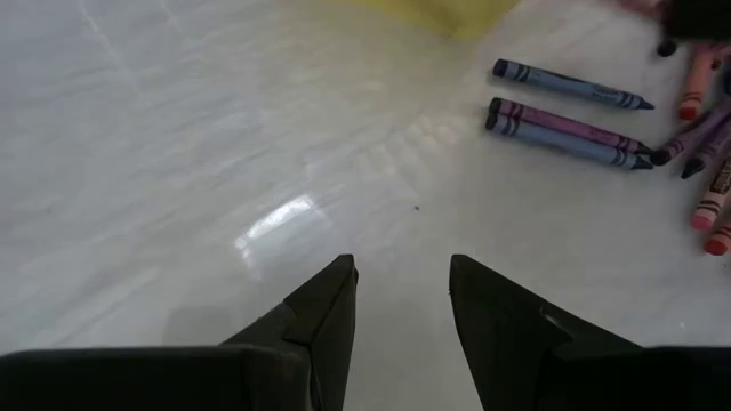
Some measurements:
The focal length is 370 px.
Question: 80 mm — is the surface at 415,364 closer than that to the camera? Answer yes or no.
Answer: no

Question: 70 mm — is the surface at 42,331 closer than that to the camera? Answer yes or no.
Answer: no

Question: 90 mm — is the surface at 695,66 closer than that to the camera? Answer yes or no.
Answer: no

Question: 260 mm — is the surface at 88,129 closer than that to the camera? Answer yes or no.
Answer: yes

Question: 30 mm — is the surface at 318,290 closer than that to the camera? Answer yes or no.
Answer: no

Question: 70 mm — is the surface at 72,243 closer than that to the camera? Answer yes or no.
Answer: no

